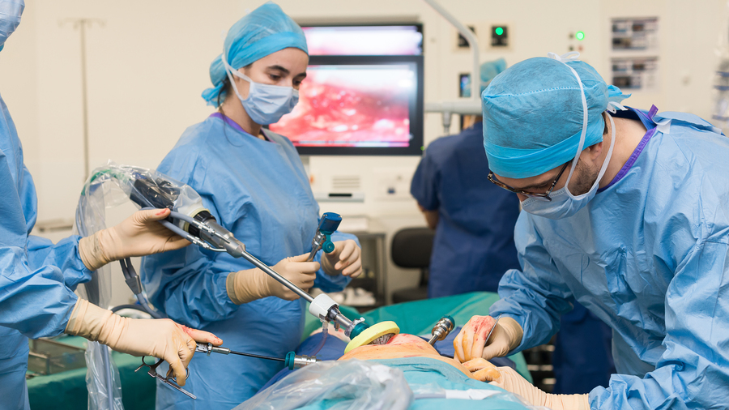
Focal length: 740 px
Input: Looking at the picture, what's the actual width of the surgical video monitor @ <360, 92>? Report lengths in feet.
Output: 1.7 ft
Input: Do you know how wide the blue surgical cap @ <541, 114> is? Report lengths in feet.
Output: 0.7 ft
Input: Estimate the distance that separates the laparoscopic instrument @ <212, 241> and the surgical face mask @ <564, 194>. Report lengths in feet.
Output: 2.0 ft
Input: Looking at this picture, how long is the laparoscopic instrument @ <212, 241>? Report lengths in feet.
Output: 2.0 ft
